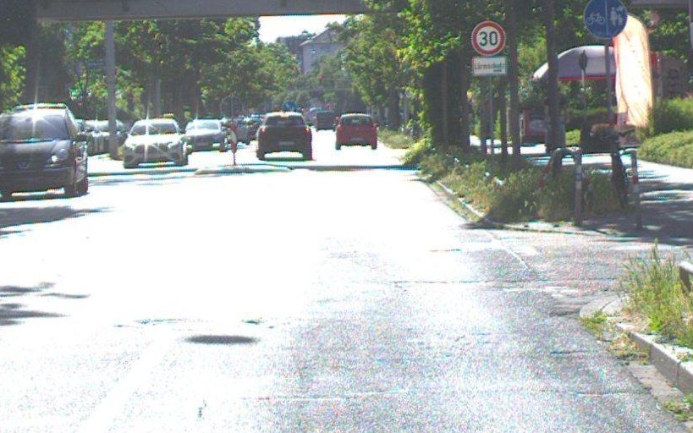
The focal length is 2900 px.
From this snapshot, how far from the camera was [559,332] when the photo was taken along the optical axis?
19.5 meters

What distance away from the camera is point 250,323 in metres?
20.5

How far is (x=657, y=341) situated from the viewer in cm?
1844

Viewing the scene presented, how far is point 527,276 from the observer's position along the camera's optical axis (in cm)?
2517

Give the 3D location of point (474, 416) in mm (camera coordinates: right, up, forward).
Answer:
(646, -1005, 14701)

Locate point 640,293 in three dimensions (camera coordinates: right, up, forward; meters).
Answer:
(2.37, -0.62, 23.33)

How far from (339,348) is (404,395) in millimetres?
2991

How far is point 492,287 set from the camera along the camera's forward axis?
79.2 feet

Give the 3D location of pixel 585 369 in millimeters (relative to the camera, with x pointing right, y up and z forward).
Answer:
(1398, -888, 16939)

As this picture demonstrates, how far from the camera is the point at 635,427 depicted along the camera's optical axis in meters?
14.0

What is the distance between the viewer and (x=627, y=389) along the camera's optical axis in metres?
15.7

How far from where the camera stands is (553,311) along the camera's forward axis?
2107 cm

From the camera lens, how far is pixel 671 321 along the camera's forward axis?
19054 millimetres

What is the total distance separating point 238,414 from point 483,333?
5.11 m
